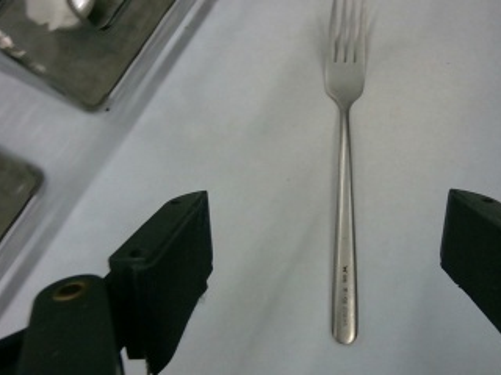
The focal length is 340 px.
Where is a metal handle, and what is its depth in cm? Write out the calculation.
Position in the image: (345, 307)
Edges: (344, 110), (344, 342)
Apparent size = 342 − 110 = 232 px
Actual size ≈ 12.7 cm
Depth = focal length × actual size ÷ apparent size = 340 × 12.7 ÷ 232 = 18.6 cm
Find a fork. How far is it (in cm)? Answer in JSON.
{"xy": [345, 57], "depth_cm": 20.9}
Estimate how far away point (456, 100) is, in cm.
20.2
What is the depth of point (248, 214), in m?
0.187
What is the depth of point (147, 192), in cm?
19.0
